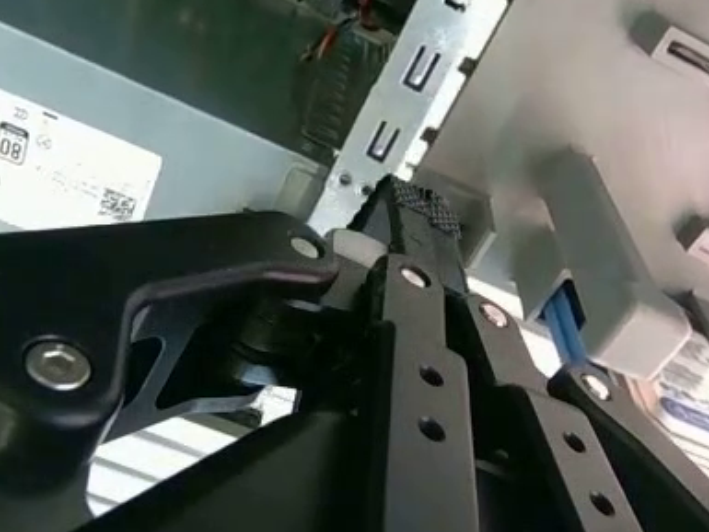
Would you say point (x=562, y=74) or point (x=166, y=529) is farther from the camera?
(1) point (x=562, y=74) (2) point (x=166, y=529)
1
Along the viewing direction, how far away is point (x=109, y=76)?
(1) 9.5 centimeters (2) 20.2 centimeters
2
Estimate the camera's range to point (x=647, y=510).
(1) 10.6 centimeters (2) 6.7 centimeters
1
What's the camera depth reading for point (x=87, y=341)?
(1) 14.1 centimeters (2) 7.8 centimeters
2
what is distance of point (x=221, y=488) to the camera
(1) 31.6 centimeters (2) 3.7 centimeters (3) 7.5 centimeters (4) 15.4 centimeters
3
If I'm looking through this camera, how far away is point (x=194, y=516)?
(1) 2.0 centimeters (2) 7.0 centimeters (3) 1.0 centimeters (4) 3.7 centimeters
2
